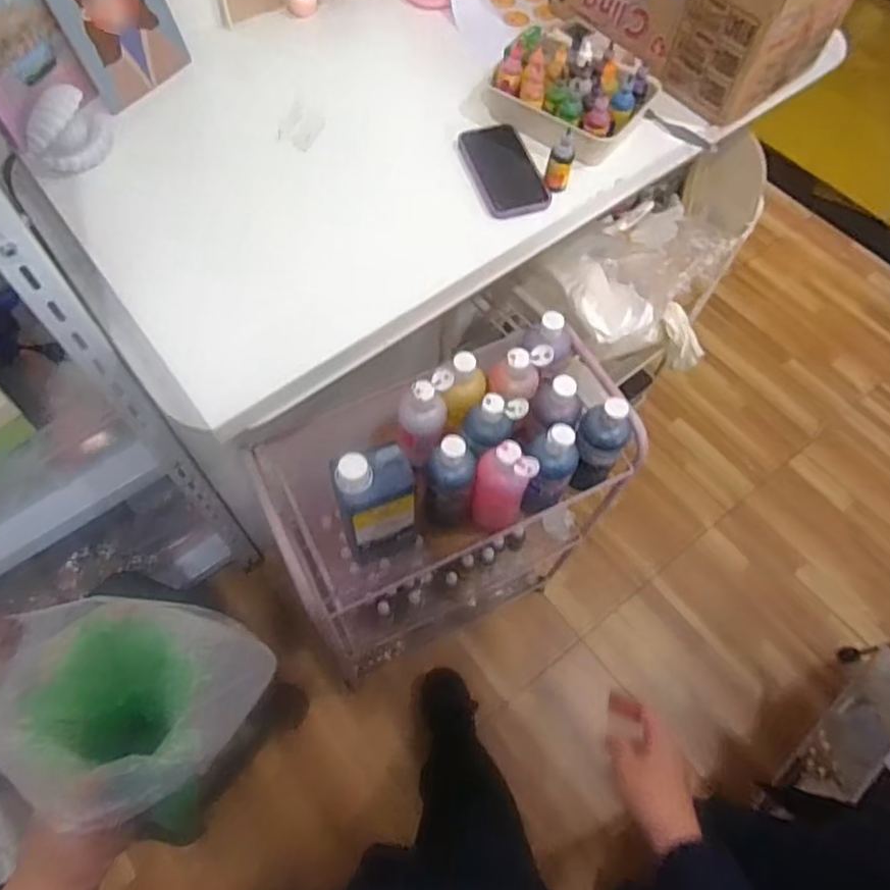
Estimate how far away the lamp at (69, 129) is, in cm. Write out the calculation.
Edges: (68, 83), (68, 175)
Actual span ~ 11.6 cm
Apparent span = 175 - 83 = 92 px
Focal length ~ 630 px
Distance = focal length * actual span / apparent span = 630 * 11.6 / 92 = 79.4 cm
